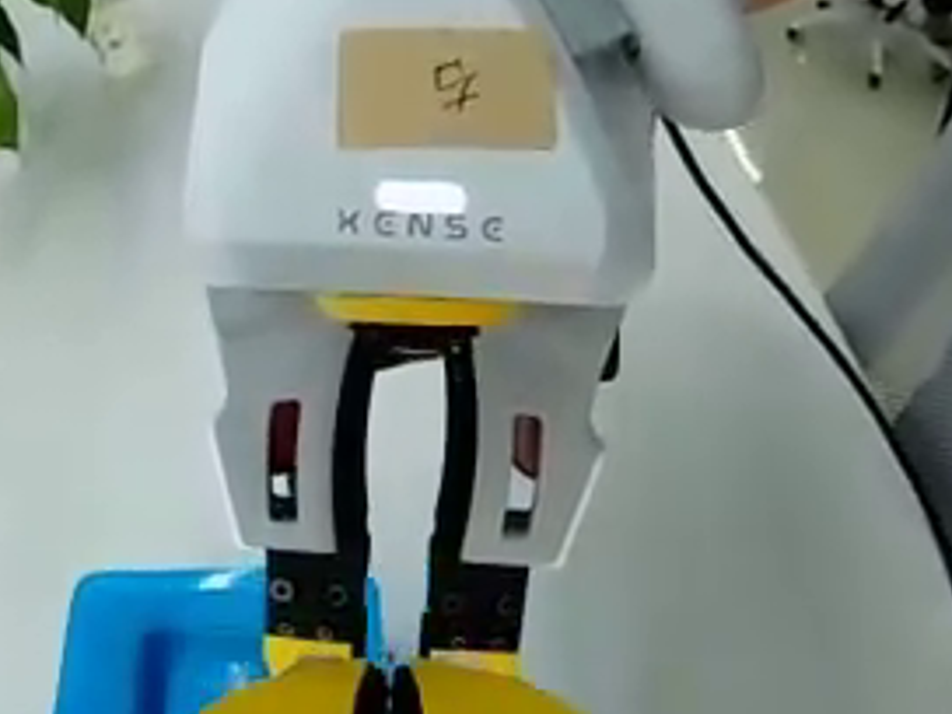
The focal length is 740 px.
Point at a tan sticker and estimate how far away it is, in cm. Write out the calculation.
Pixel: (418, 89)
Endpoints: (341, 89), (554, 89)
Size in pixels = 554 - 341 = 213 px
Real size ≈ 2.5 cm
Depth = focal length · real size / size in pixels = 740 · 2.5 / 213 = 8.7 cm
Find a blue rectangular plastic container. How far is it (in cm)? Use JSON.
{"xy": [162, 642], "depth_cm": 29.3}
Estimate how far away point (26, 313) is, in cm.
46.3
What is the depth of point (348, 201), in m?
0.082
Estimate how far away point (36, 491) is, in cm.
36.2
